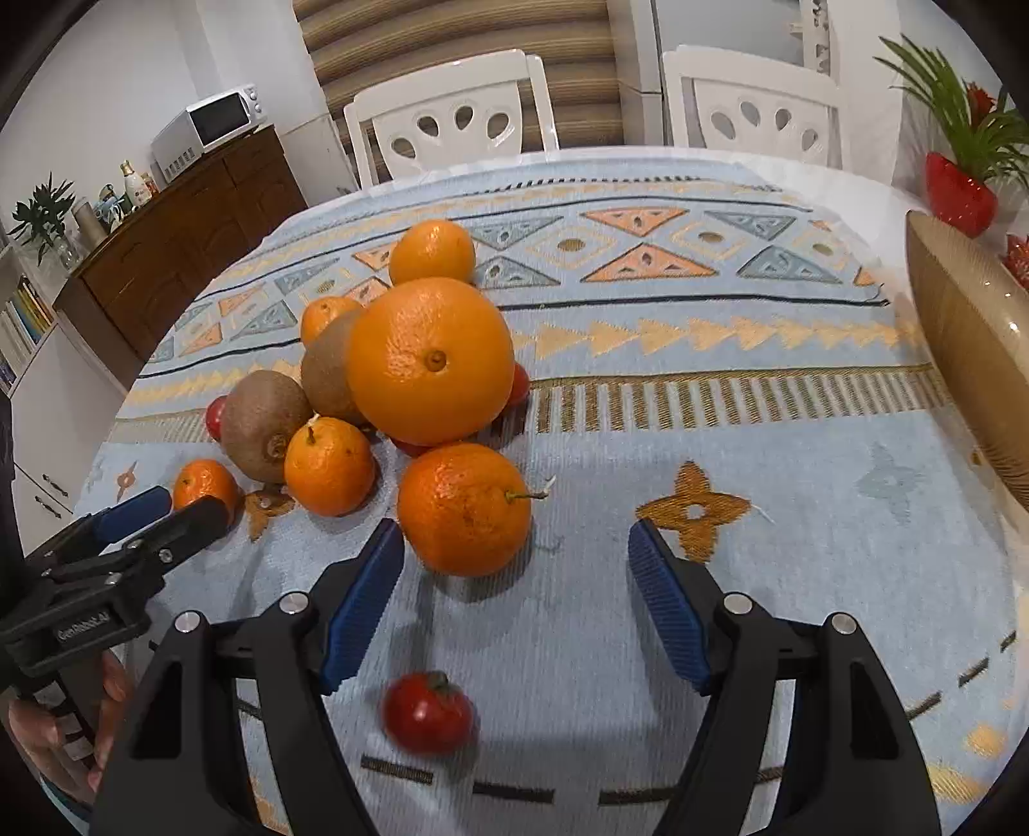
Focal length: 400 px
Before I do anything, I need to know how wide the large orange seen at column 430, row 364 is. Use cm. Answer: 5.5 centimeters
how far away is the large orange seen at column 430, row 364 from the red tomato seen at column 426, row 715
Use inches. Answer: 4.1 inches
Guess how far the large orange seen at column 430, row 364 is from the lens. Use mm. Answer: 115 millimeters
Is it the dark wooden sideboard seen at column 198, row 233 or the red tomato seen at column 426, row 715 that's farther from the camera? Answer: The dark wooden sideboard
